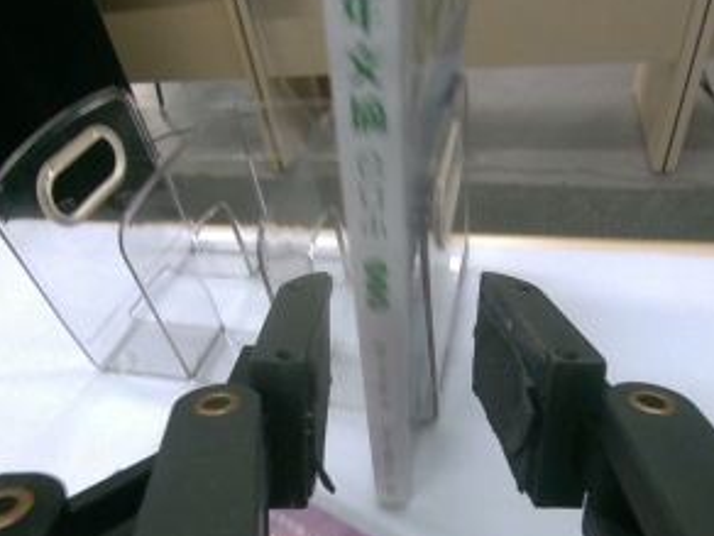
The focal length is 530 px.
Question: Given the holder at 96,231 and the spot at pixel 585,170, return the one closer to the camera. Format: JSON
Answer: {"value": "holder at 96,231"}

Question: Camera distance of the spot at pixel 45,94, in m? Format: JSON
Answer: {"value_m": 1.385}

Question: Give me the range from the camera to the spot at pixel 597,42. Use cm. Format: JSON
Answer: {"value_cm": 134.8}

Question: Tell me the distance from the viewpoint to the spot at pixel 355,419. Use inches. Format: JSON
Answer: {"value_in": 12.0}

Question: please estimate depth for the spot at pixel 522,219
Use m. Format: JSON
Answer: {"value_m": 1.478}

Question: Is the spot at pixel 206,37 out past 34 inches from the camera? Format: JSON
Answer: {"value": true}

